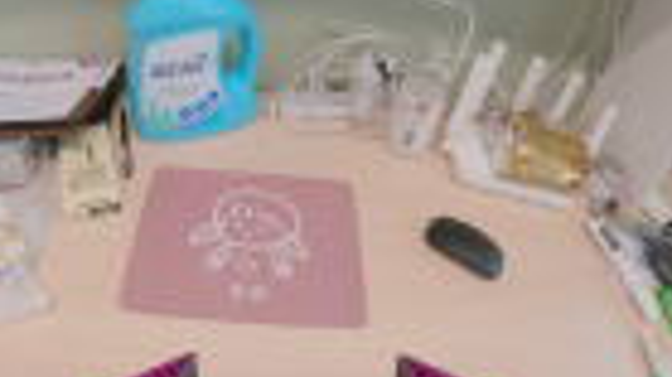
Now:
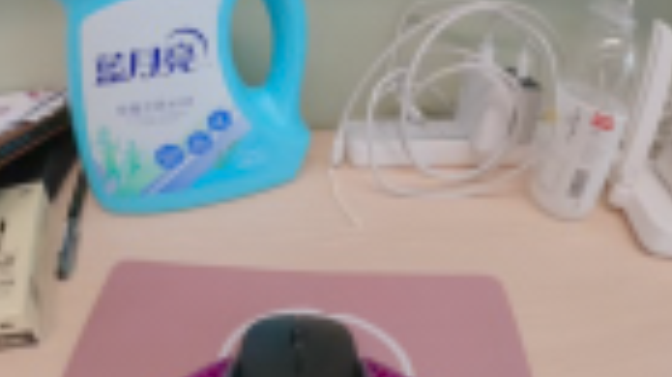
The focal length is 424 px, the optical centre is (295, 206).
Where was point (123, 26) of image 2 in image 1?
[168, 50]
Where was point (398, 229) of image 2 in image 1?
[302, 155]
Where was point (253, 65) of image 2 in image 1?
[228, 54]
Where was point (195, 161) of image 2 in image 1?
[198, 116]
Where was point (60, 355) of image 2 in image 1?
[134, 216]
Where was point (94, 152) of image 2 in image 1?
[144, 109]
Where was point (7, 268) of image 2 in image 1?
[102, 172]
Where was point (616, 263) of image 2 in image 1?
[430, 185]
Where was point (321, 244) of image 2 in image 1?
[262, 160]
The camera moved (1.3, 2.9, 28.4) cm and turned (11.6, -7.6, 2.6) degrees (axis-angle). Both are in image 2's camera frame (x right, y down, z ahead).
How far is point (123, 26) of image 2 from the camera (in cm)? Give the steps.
In image 1: (168, 50)
Lens distortion: too large to triangulate
Depth: about 22.8 cm
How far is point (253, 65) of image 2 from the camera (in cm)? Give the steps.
In image 1: (228, 54)
Lens distortion: too large to triangulate
Depth: about 37.0 cm
